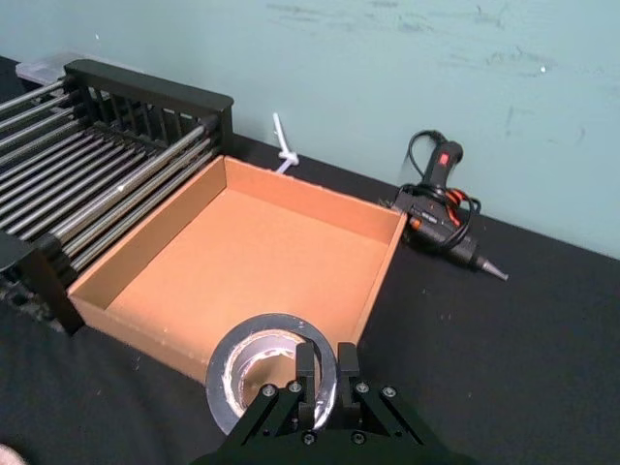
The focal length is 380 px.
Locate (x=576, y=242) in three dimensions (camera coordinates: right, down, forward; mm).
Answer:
(285, 5, 406)

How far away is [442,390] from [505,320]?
3.70 inches

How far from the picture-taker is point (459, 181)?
421 mm

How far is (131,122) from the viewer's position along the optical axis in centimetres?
45.3

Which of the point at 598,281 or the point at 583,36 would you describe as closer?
the point at 583,36

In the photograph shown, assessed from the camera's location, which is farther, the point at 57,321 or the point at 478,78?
the point at 478,78

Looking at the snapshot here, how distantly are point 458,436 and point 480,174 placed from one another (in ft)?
0.873

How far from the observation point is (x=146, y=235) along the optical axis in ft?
1.066

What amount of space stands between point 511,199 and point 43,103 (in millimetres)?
517

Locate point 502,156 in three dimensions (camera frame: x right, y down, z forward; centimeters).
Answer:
(19.3, -8.3, 38.5)

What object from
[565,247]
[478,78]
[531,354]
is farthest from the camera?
[565,247]

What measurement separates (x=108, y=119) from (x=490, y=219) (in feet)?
1.520

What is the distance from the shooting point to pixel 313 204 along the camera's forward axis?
387mm

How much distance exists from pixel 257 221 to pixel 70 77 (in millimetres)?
270

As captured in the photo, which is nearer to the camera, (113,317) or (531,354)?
(113,317)

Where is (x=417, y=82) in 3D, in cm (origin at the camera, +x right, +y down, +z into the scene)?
(10.3, -15.3, 37.5)

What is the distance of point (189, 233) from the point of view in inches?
14.55

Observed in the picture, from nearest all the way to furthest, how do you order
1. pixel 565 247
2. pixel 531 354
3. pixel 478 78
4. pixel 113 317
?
pixel 113 317 < pixel 531 354 < pixel 478 78 < pixel 565 247

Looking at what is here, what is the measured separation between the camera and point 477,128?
37.9 centimetres

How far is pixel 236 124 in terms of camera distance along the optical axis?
1.655 feet

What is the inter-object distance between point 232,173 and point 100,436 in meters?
0.262

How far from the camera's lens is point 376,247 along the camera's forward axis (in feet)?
1.220

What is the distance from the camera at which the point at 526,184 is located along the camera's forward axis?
1.286 feet
